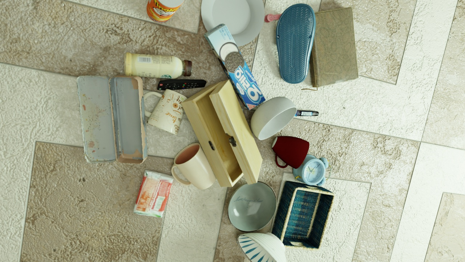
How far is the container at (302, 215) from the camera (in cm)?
101.1
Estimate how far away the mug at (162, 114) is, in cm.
84.0
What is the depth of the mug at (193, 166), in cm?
88.5
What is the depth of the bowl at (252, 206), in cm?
95.8
